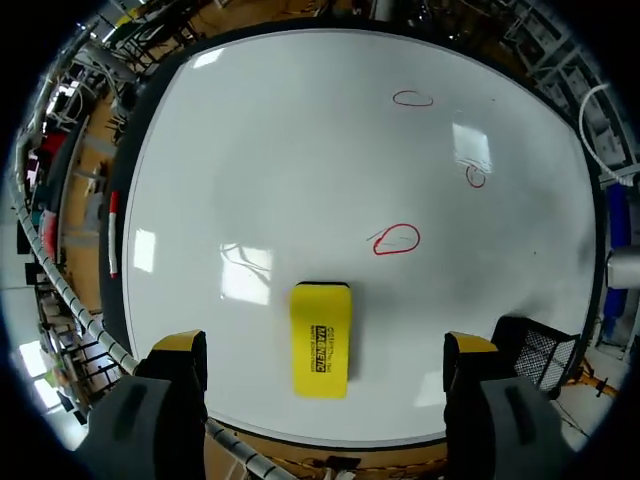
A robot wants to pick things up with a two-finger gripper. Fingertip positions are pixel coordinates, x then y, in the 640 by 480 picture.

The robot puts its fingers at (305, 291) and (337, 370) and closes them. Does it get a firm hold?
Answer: No

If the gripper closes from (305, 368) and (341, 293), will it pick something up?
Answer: No

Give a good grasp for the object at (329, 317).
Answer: [[285, 337], [360, 339]]

